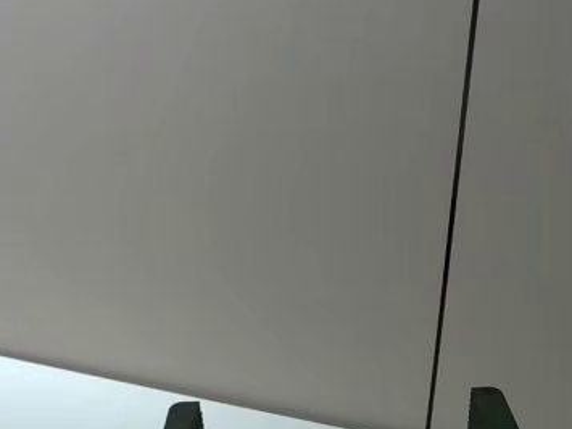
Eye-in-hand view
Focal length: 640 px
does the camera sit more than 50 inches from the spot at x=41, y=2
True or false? false
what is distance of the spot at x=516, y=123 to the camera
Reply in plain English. Around 18.4 inches.
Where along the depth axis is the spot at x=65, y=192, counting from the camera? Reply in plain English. The camera is 24.7 inches from the spot at x=65, y=192.
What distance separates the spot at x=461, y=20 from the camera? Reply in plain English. Roughly 18.1 inches.
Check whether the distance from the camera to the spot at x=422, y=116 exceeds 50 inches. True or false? false
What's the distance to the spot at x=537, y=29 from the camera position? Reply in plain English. 17.5 inches.
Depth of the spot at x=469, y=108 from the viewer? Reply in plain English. 18.7 inches from the camera.
